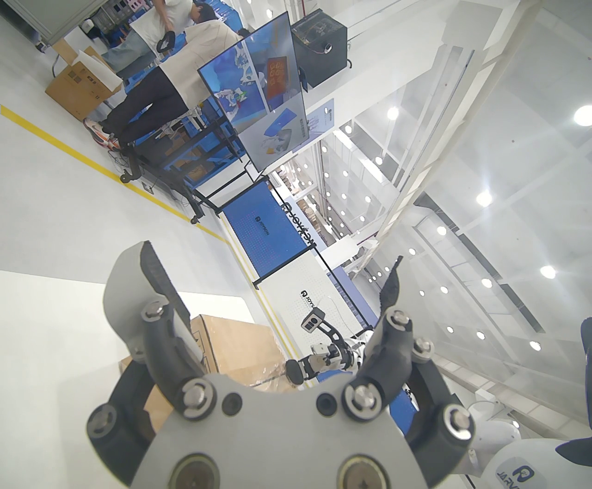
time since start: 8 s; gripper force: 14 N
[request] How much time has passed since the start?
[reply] 8 s have passed since the start.
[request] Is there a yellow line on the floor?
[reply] Yes, there is.
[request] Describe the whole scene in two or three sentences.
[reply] A tilted view looks past a grey gripper with two dark-jointed fingers into a large, bright indoor space. Beyond it are a cardboard box, a large screen on a wheeled stand, blue panels and people at the upper left. A yellow line runs along the pale floor, and the high white ceiling is dotted with lights.
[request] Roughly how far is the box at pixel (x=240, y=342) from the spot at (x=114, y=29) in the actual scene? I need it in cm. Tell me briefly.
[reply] Best guess: 331 cm.
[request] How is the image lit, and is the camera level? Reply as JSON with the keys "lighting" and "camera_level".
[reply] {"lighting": "bright, from many ceiling lights", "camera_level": false}
